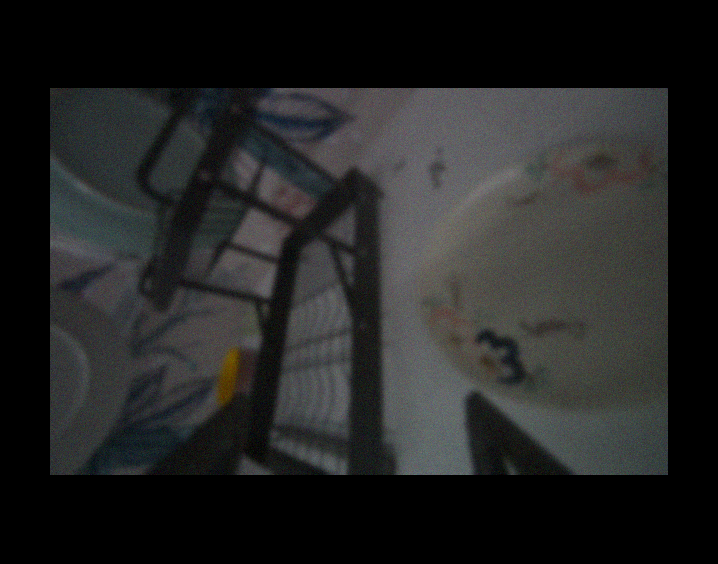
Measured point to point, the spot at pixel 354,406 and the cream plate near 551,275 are 202 mm apart.
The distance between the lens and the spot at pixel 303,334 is 431 mm.
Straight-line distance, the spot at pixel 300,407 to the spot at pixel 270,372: 96 mm.
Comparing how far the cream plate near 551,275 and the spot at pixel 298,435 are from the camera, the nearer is the cream plate near 551,275.
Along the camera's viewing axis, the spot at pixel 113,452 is 558 mm out.
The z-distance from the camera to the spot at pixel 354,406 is 214 mm.
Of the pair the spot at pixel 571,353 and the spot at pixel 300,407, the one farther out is the spot at pixel 300,407.
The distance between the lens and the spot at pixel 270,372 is 433 mm.
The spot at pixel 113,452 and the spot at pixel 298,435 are 595 mm apart.
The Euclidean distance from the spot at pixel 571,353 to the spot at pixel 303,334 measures 384 mm.
